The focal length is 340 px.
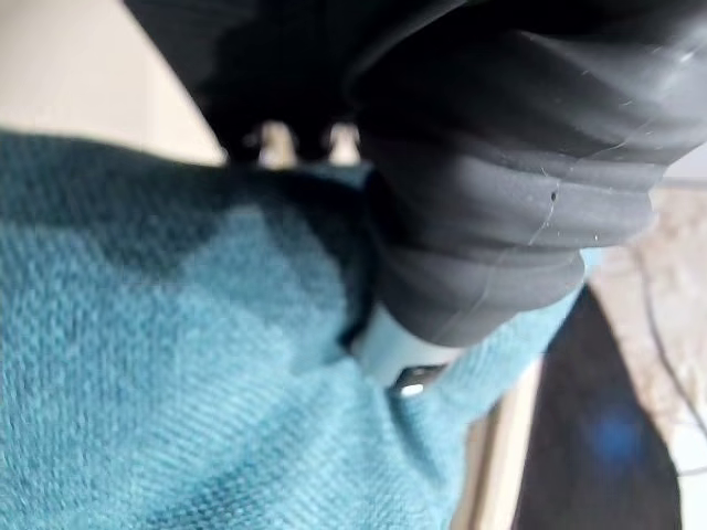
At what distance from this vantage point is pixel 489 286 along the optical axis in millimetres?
65

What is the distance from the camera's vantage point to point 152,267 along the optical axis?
0.078 meters

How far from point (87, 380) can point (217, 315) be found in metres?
0.029

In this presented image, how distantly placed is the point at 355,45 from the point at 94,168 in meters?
0.068

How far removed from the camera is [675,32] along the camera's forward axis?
1.56 inches

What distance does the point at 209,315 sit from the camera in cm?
7.9

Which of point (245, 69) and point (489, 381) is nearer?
point (245, 69)

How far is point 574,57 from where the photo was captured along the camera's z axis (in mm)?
43

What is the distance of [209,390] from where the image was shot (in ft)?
0.258

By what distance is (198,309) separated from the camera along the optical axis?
78 millimetres

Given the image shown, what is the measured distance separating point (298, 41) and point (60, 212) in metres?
0.064

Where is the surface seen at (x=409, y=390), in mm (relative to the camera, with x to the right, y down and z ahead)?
(13, 28, 91)

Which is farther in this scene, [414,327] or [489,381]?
[489,381]

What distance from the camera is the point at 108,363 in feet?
0.243

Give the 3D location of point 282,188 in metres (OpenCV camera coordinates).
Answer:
(-0.020, -0.025, 0.088)

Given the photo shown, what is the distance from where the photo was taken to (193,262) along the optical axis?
80mm

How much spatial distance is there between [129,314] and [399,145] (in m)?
0.067

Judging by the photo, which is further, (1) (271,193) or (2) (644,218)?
(1) (271,193)

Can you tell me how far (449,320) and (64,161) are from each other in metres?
0.096

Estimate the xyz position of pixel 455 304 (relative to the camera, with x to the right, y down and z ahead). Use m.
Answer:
(0.018, 0.004, 0.066)

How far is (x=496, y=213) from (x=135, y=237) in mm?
77
